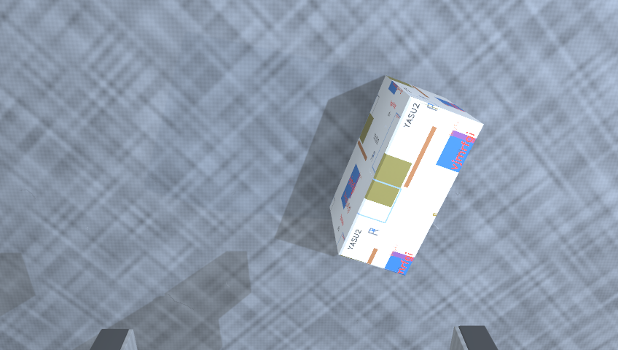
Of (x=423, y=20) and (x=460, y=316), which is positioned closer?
(x=423, y=20)

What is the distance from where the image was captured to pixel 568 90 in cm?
22.7

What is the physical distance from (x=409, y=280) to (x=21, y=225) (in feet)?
0.69

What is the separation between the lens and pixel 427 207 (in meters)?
0.19

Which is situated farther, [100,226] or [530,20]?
[100,226]

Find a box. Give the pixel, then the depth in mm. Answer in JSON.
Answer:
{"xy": [399, 175], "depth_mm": 186}

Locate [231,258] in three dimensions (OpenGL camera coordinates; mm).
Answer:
(-42, -45, -254)

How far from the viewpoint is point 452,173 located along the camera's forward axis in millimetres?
186

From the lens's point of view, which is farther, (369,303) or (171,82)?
(369,303)

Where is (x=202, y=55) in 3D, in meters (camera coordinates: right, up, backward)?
(-0.049, 0.055, -0.215)

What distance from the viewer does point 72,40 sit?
0.690 ft

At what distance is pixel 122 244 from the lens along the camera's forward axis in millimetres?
249

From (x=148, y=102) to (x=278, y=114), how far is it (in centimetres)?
6.2

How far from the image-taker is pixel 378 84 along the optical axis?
0.22 m

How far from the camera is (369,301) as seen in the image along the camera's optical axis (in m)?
0.27

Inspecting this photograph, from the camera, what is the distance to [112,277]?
0.26 metres

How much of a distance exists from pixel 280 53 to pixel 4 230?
0.560 ft

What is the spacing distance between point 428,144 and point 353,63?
0.06 m
